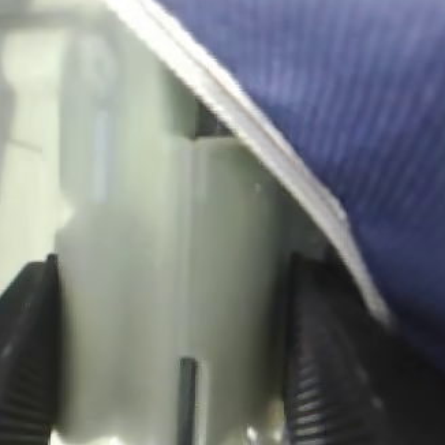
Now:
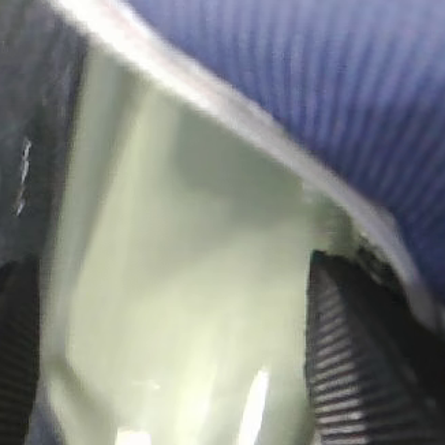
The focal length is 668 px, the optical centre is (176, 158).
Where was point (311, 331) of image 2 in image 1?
on the gripper
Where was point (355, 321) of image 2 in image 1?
on the gripper
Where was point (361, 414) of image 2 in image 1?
on the gripper
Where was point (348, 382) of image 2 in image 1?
on the gripper
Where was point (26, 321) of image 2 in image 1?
on the gripper
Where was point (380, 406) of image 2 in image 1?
on the gripper
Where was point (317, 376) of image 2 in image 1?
on the gripper
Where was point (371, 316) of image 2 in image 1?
on the gripper
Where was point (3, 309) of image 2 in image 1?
on the gripper
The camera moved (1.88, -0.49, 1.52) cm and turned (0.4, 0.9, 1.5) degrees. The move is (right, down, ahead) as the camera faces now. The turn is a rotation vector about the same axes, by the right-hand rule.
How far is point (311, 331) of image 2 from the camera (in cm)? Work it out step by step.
Same point in image 1: it moves with the camera, so can't triangulate
Estimated depth ≈ 11.2 cm
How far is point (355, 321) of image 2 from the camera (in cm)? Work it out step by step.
Same point in image 1: it moves with the camera, so can't triangulate
Estimated depth ≈ 9.3 cm
